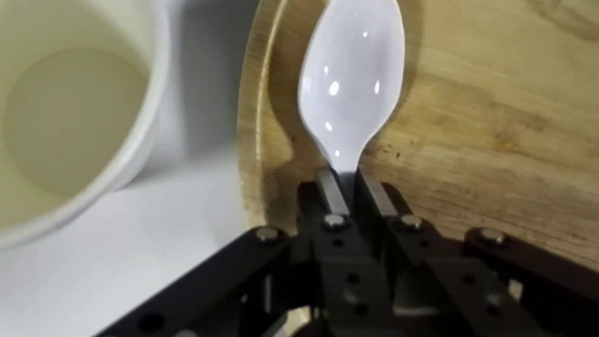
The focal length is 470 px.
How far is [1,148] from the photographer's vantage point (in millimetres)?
152

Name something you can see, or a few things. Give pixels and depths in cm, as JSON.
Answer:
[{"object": "white plastic spoon", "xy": [354, 56], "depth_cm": 16.1}, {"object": "pale paper cup", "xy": [66, 123], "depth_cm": 15.9}, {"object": "round wooden plate", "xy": [542, 123], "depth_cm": 18.0}]

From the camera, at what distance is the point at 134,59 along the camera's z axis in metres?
0.158

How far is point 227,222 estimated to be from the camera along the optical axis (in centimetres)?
16.8

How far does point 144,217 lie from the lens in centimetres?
16.3

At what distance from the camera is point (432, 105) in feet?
0.586

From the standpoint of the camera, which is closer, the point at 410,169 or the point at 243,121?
the point at 243,121

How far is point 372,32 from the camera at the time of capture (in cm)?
16.1

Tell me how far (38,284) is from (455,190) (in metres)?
0.151

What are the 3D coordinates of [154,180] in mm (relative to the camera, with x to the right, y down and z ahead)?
(-52, 4, 164)

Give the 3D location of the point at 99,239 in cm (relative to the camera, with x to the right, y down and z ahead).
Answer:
(-6.9, 2.5, 15.9)

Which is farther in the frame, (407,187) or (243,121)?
(407,187)

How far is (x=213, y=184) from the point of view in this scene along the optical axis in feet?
0.551

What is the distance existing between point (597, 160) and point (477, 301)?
11.9cm

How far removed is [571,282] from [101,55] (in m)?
0.155

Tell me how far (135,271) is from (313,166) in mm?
72

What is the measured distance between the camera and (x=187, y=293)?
0.318 feet
